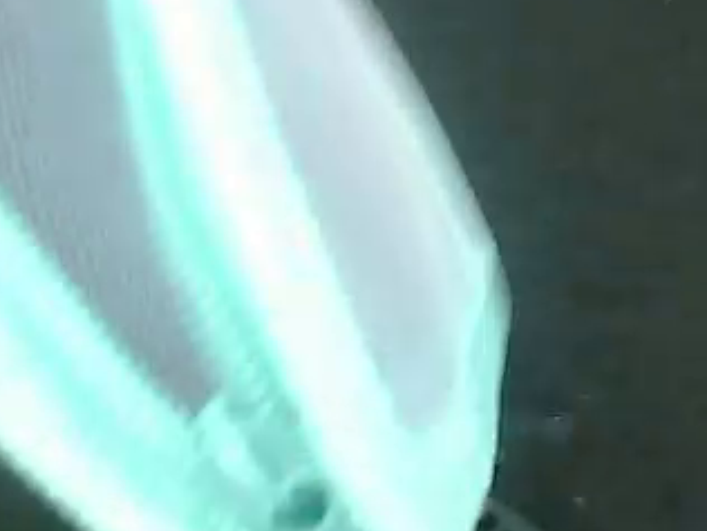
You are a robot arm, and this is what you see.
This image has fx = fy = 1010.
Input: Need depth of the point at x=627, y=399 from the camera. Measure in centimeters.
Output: ~29.0 cm
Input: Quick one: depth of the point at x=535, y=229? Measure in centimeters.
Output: ~30.1 cm
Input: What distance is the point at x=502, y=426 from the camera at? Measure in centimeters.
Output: ~27.9 cm
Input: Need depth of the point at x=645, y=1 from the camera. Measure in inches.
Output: ~13.2 in
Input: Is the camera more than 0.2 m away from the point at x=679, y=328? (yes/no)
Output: Yes
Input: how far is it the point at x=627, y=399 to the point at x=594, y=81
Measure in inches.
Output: ~4.0 in
